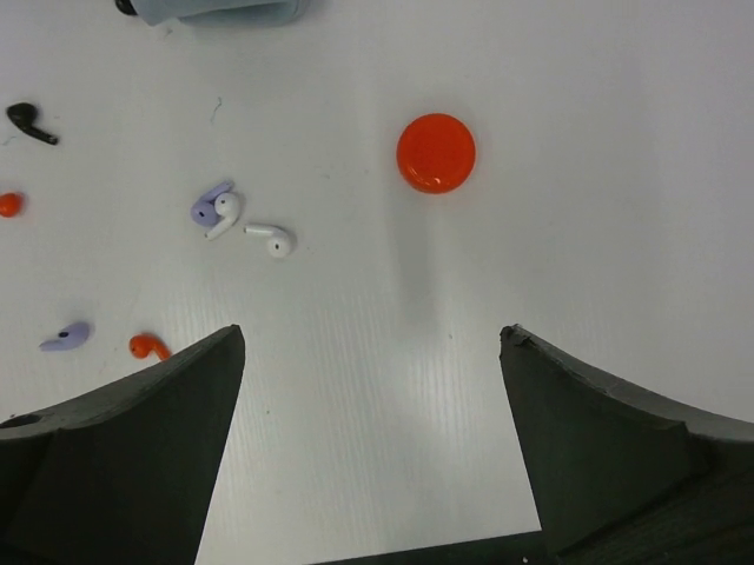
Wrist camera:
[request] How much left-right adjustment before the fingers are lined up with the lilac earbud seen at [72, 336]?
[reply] For the lilac earbud seen at [72, 336]: 19.2 cm left.
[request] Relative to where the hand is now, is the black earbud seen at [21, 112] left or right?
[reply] For the black earbud seen at [21, 112], it's left.
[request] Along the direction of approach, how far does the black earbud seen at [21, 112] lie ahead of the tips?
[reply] 18.4 cm ahead.
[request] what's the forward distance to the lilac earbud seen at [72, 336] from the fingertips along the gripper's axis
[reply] 7.7 cm in the pointing direction.
